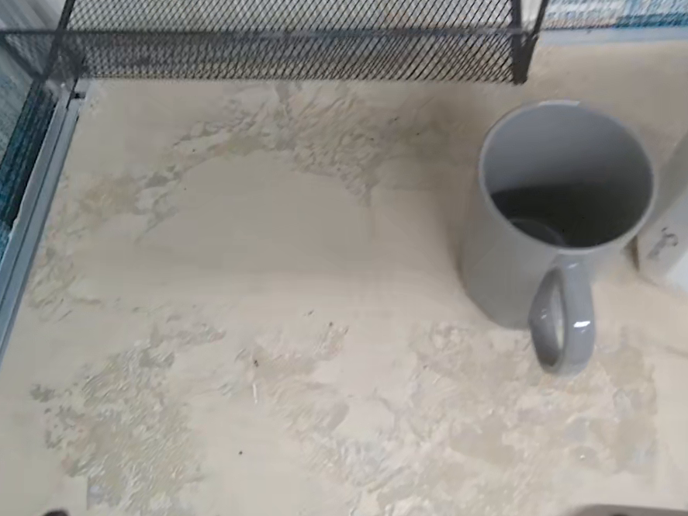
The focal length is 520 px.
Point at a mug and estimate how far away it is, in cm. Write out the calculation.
Position in the image: (565, 181)
Endpoints: (506, 327), (592, 110)
Apparent size = sqrt((592 - 506)^2 + (327 - 110)^2) = 233 px
Physical size: about 12.5 cm
Distance from the camera = focal length * physical size / apparent size = 520 * 12.5 / 233 = 27.9 cm
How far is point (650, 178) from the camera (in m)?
0.24
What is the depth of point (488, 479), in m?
0.30
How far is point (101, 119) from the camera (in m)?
0.45
